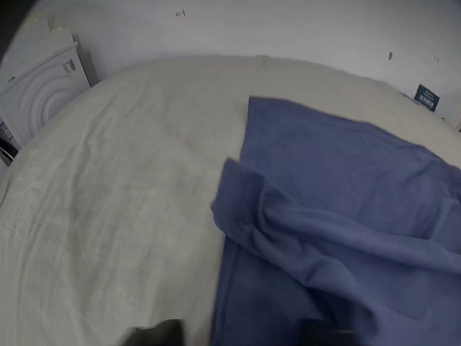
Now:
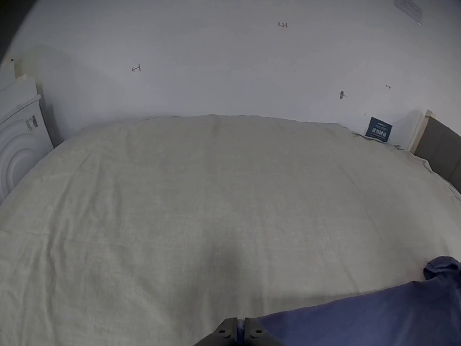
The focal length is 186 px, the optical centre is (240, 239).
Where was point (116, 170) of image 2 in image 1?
[164, 83]
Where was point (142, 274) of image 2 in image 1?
[188, 139]
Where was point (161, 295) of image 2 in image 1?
[207, 154]
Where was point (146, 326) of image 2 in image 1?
[185, 179]
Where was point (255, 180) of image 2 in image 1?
[307, 93]
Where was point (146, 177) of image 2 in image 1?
[197, 84]
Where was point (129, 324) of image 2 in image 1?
[164, 179]
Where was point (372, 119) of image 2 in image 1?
[420, 86]
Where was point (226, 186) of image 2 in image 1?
[278, 92]
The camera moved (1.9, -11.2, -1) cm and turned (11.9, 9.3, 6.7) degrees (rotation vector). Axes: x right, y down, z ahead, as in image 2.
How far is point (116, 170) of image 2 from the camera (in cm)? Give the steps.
Same point in image 1: (164, 83)
Lens distortion: too large to triangulate
Depth ~ 35.6 cm
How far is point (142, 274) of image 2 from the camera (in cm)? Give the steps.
Same point in image 1: (188, 139)
Lens distortion: too large to triangulate
Depth ~ 21.3 cm
